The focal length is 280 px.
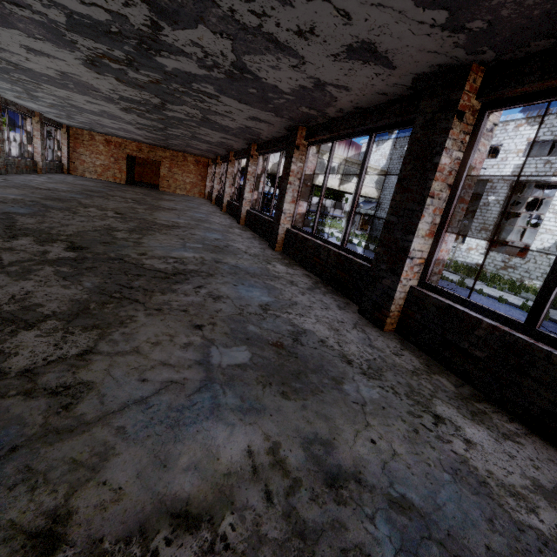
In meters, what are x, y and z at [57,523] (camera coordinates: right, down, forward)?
(-0.94, 1.04, 1.18)

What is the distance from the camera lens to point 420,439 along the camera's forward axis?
2059 millimetres

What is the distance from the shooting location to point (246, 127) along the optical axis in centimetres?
830

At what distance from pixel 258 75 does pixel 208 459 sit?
16.6 feet

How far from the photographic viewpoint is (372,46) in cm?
302

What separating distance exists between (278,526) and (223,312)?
2352mm

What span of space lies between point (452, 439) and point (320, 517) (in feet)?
4.35

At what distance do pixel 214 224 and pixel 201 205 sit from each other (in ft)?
22.7

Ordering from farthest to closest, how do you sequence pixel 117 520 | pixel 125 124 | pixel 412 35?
pixel 125 124 → pixel 412 35 → pixel 117 520

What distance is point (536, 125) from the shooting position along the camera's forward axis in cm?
1884

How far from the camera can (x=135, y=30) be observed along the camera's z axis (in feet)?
12.3

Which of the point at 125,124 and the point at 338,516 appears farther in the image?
the point at 125,124

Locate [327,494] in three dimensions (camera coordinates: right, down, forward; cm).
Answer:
(27, 119, 153)

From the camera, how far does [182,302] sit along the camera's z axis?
3482 millimetres

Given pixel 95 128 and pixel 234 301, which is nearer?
pixel 234 301

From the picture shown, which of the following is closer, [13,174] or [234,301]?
[234,301]

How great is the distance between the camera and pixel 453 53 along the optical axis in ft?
9.37

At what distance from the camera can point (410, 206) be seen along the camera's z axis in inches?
140

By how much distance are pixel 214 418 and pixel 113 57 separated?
620 centimetres

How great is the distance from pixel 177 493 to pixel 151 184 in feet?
102

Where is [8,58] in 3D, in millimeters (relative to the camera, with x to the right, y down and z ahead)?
(-6068, -4935, 6254)

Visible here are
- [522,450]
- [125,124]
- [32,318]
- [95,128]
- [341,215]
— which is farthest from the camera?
[341,215]

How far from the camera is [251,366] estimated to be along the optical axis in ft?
8.18
